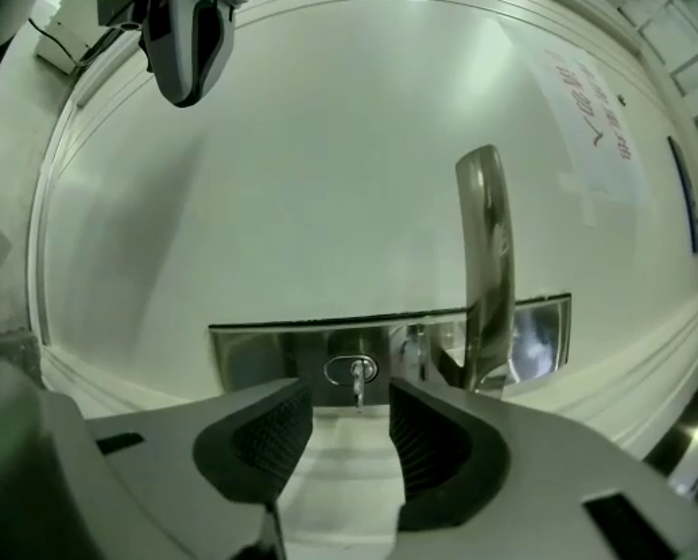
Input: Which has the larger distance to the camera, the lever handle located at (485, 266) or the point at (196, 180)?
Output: The point at (196, 180) is deeper.
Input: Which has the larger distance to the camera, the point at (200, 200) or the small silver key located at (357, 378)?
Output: The point at (200, 200) is deeper.
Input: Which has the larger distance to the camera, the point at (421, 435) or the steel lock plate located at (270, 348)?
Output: The steel lock plate located at (270, 348) is deeper.
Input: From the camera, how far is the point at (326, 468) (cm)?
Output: Roughly 12.4cm.
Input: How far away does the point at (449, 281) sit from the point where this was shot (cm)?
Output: Close to 15.0cm.
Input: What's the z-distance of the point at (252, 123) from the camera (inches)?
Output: 6.4in or so.
